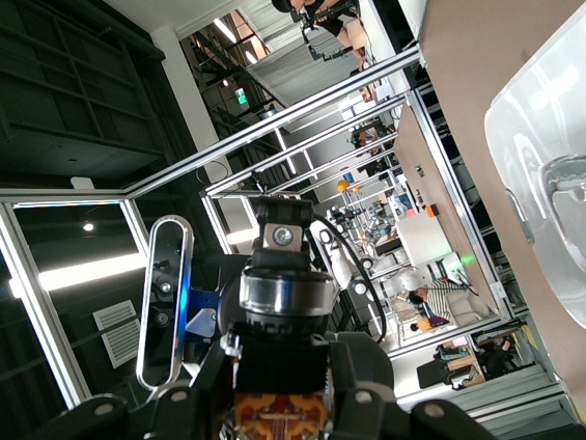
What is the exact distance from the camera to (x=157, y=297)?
1.038 ft

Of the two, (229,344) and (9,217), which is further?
(9,217)

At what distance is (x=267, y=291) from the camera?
0.148 metres

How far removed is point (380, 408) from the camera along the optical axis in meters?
0.111

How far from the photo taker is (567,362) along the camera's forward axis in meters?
1.064

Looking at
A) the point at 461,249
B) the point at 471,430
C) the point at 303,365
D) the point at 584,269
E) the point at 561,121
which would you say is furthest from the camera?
the point at 461,249

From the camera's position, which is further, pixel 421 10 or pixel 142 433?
pixel 421 10

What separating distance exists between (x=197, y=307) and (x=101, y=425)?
0.229 m

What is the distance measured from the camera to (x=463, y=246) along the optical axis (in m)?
2.280

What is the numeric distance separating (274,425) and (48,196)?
1293 mm

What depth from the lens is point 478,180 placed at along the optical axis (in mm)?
1211

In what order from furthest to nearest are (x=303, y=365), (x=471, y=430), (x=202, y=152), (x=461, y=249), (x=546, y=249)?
(x=461, y=249) > (x=202, y=152) > (x=546, y=249) > (x=303, y=365) > (x=471, y=430)

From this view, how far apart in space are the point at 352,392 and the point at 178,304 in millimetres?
223

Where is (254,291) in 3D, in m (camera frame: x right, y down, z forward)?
(-0.014, 0.026, 0.150)

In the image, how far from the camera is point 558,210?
1.024 feet

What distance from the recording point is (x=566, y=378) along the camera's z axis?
1145 millimetres

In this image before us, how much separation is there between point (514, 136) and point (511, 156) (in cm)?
3.2

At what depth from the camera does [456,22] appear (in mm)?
823

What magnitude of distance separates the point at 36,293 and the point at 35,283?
0.080ft

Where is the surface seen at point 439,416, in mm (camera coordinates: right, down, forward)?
(39, 52, 104)

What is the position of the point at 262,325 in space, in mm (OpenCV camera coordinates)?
(-11, 39, 148)

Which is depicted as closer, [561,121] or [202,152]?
[561,121]

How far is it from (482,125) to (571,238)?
71.4 cm
